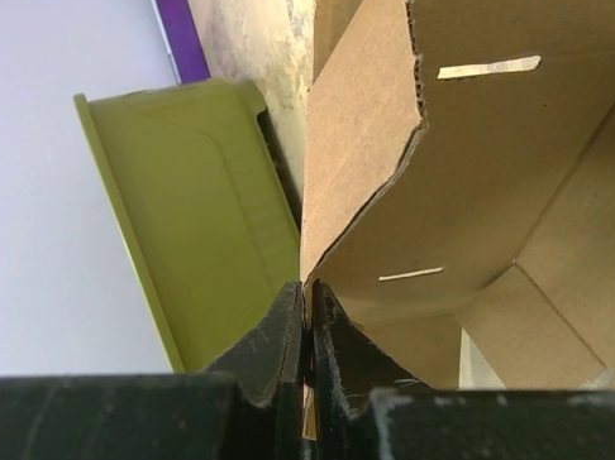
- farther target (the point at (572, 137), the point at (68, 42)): The point at (68, 42)
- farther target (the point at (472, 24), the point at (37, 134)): The point at (37, 134)
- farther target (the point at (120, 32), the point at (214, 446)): The point at (120, 32)
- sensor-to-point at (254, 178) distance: 47 centimetres
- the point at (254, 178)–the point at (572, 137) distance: 34 centimetres
